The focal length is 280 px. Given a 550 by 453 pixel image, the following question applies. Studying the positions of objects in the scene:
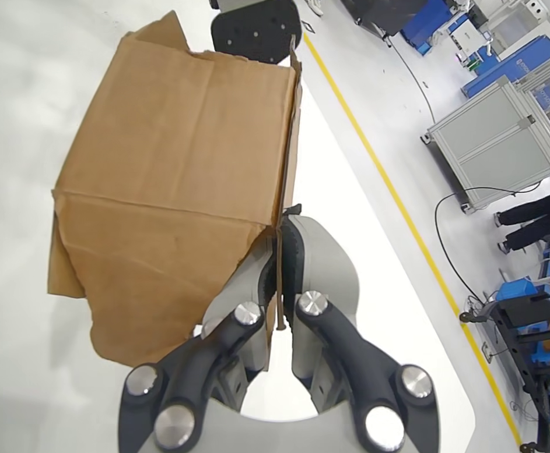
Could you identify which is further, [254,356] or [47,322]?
[47,322]

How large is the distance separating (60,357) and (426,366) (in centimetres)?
49.0

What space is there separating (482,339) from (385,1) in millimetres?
3850

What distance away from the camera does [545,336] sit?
173.3cm

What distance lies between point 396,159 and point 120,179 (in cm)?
258.9

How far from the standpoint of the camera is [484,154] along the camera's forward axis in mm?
2619

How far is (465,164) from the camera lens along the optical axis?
2.769 m

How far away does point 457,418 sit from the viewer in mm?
430

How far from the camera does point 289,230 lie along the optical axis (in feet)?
0.327

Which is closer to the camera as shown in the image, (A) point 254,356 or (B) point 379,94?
(A) point 254,356

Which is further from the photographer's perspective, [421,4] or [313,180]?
[421,4]

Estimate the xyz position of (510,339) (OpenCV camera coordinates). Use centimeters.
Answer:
(167.1, 81.4, 182.8)

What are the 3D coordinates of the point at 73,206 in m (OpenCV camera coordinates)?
(-0.073, -0.007, 0.104)

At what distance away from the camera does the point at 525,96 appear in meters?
2.341

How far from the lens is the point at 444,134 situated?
2859mm

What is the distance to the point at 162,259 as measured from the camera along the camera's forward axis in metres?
0.105

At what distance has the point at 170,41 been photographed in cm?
12.9

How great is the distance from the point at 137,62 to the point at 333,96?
237.7 centimetres

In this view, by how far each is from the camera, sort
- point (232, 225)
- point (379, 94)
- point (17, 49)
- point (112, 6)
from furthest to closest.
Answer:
point (379, 94) → point (112, 6) → point (17, 49) → point (232, 225)

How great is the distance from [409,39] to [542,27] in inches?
96.00

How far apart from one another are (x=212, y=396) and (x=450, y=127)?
11.287ft

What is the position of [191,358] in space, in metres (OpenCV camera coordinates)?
(-0.022, 0.034, 0.070)

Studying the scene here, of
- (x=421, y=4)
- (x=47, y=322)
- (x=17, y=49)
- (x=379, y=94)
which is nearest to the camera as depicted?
(x=47, y=322)
